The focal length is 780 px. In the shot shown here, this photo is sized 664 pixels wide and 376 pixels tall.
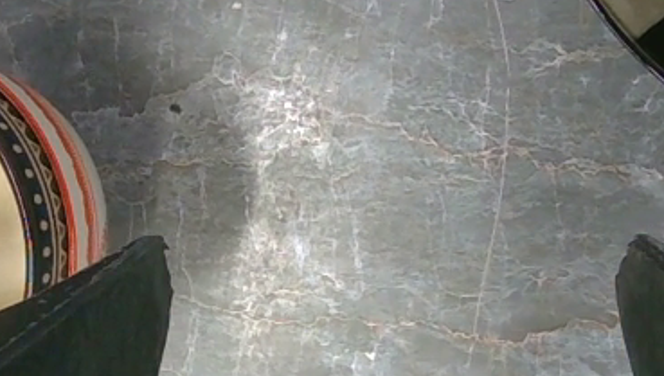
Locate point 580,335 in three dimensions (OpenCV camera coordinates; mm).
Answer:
(81, 48, 247)

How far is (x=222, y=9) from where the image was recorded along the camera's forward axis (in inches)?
10.64

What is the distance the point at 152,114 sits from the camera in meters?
0.285

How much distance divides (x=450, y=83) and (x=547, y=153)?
38 millimetres

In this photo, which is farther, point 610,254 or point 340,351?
point 340,351

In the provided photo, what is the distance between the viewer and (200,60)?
0.276 metres

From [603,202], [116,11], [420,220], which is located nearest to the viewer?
[603,202]

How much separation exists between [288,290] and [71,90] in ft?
0.358

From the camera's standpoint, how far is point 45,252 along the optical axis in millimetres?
219

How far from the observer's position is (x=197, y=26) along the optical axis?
10.80 inches

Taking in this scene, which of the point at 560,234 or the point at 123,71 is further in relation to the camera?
the point at 123,71

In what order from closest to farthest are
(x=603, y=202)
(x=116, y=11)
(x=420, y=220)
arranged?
1. (x=603, y=202)
2. (x=420, y=220)
3. (x=116, y=11)

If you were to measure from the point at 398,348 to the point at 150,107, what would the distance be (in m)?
0.123

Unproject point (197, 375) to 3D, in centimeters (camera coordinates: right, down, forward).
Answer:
(-4.9, 6.9, 29.5)

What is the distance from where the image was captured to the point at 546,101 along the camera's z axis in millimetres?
240

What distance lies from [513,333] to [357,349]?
55 millimetres

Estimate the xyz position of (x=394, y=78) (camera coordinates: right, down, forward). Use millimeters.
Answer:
(21, -36, 254)

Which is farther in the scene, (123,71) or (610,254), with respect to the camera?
(123,71)

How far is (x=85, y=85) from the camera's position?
0.292 m

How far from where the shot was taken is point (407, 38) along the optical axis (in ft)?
0.824

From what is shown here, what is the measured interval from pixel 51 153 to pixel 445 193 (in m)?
0.121

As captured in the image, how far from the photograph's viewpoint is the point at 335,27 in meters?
0.258

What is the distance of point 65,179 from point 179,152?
5.8 centimetres
